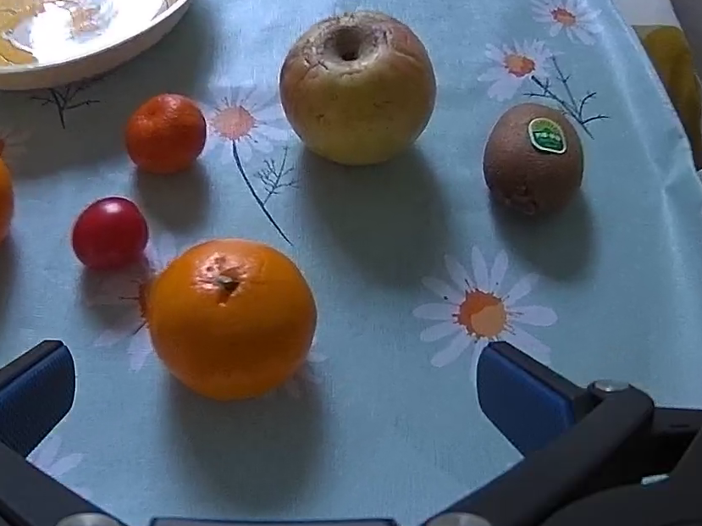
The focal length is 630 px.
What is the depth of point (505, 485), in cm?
6.5
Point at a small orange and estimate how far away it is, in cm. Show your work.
Location: (231, 305)
Opposite edges: (164, 363), (300, 272)
Size in the image = √((300 - 164)² + (363 - 272)²) = 164 px
Real size ≈ 5.9 cm
Distance from the camera = focal length · real size / size in the image = 630 · 5.9 / 164 = 22.7 cm
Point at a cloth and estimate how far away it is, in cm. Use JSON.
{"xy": [632, 285], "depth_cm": 26.8}
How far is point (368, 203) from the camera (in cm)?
29.8
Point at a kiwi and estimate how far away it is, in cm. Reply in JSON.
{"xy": [533, 152], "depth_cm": 27.2}
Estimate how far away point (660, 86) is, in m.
0.33
